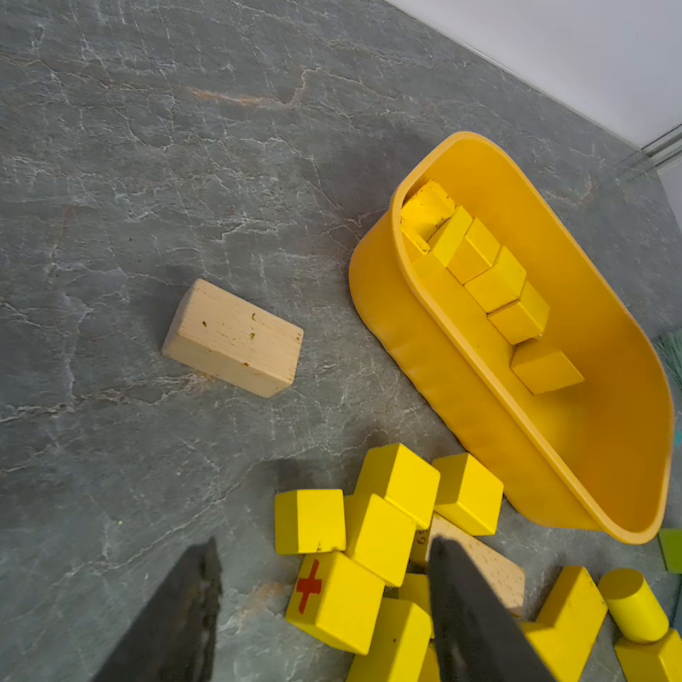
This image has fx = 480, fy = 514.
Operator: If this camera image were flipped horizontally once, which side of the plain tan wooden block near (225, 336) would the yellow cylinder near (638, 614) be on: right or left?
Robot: Left
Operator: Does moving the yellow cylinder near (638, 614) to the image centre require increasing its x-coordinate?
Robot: No
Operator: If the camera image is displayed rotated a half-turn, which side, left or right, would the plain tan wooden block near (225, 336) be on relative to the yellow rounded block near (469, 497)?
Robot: Right
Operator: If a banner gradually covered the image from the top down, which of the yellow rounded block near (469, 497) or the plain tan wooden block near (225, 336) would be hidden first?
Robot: The plain tan wooden block
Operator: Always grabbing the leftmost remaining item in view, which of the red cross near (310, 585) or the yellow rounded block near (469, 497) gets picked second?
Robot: The yellow rounded block
